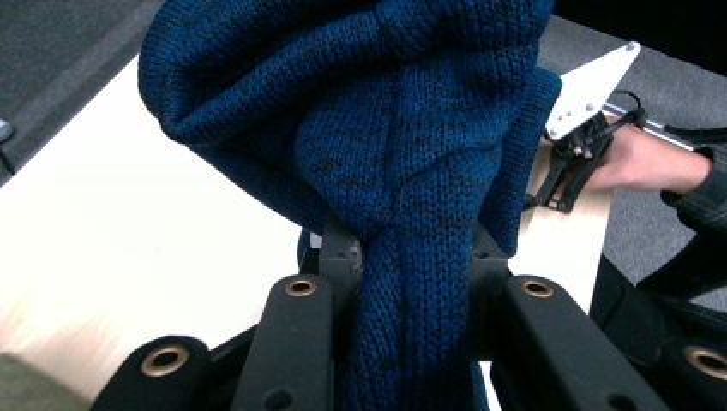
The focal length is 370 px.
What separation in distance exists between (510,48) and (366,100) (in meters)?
0.03

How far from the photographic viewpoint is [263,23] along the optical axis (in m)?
0.08

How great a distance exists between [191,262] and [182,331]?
0.214 feet

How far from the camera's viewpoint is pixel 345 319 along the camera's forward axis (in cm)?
8.0

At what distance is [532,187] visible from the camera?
1.295 feet

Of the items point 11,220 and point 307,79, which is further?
point 11,220

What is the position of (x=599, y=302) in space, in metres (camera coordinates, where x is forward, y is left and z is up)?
(0.460, -0.293, -0.120)

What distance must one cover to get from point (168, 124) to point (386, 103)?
0.183 feet

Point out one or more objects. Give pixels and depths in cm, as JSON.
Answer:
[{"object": "blue knit", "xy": [403, 154], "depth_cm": 7.9}]

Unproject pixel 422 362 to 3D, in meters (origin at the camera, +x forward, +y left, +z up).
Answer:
(0.071, -0.011, -0.030)

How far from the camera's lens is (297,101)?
3.61 inches

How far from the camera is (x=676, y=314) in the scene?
467mm

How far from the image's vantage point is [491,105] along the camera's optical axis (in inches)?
3.17

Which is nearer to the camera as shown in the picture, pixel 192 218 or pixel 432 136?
pixel 432 136

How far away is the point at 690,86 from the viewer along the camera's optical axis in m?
1.27

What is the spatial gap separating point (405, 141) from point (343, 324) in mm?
41

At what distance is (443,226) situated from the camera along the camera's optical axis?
0.07 m

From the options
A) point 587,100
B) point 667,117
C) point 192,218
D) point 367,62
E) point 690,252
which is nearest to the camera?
point 367,62
